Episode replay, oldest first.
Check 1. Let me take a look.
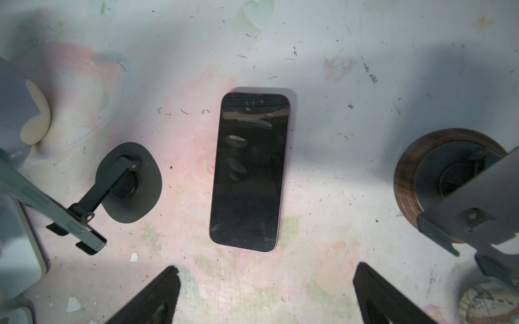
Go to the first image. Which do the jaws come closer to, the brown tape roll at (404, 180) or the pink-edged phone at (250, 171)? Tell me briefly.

the pink-edged phone

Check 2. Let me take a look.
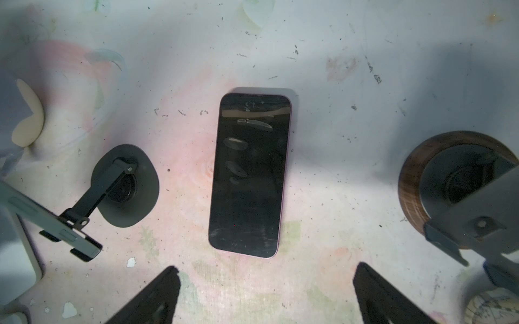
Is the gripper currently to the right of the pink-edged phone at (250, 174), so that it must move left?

yes

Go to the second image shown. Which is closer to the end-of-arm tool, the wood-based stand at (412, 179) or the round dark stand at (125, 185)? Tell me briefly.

It would be the wood-based stand.

